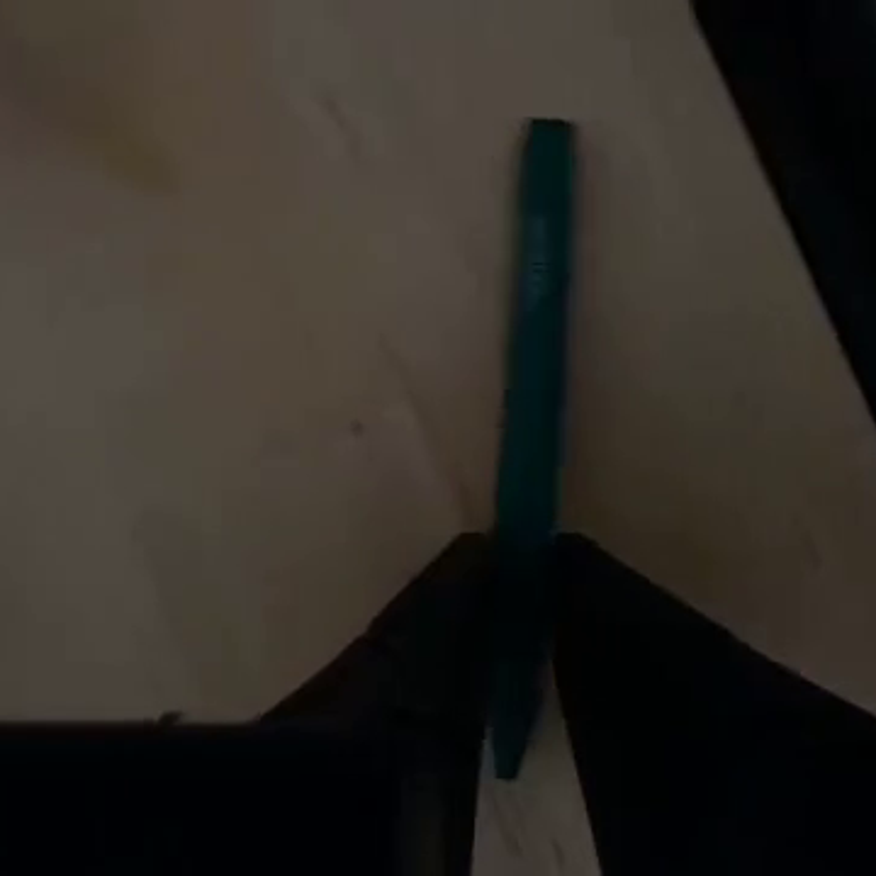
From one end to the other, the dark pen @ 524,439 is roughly 84 mm.
